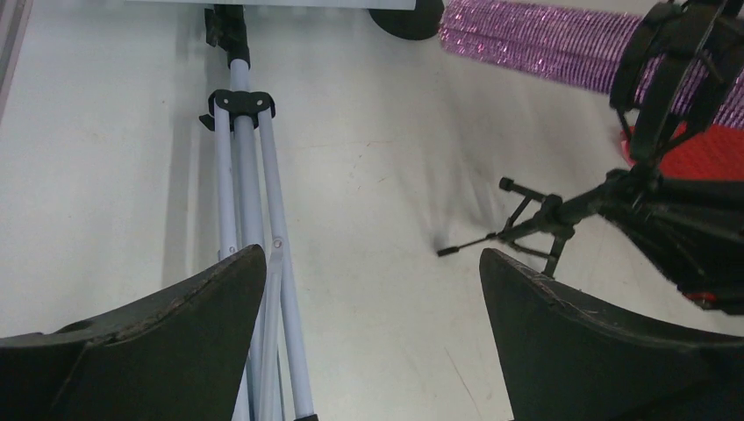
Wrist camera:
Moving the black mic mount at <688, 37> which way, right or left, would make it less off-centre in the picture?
left

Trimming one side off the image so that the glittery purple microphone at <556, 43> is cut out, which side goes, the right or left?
right

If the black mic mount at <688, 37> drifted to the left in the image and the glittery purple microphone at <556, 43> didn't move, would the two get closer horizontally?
yes

